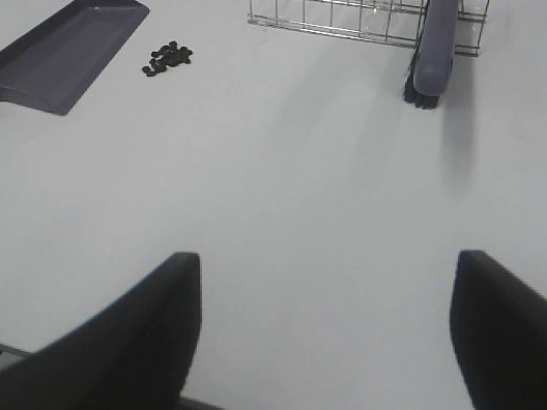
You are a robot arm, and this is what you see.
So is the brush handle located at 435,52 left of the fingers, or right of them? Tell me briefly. The brush handle located at 435,52 is positioned to the gripper's right.
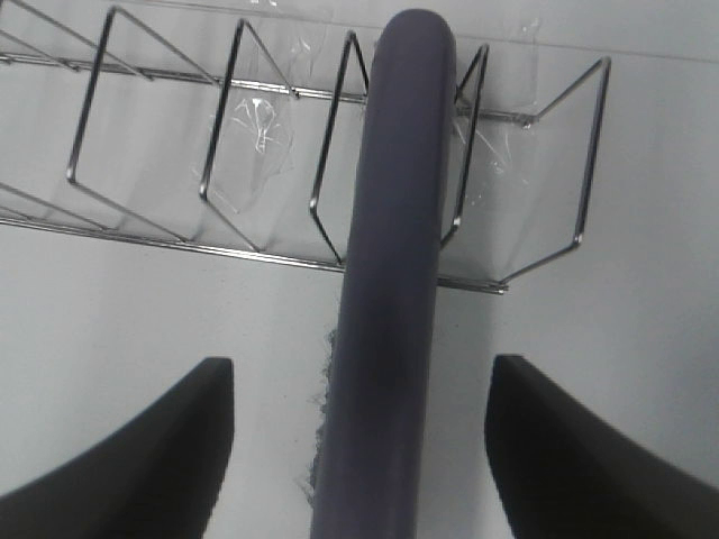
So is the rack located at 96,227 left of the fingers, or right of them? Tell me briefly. The rack located at 96,227 is positioned to the gripper's left.
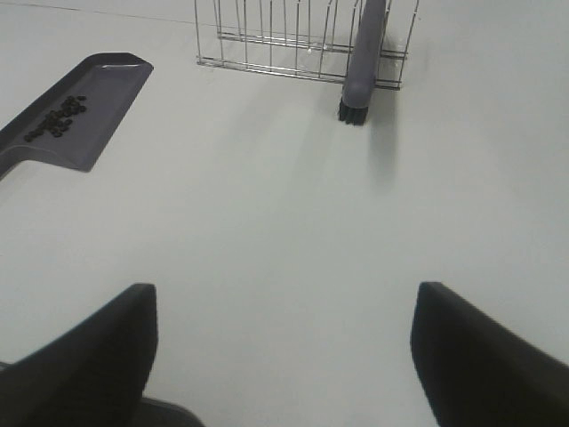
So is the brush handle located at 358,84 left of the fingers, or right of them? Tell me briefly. The brush handle located at 358,84 is positioned to the gripper's right.
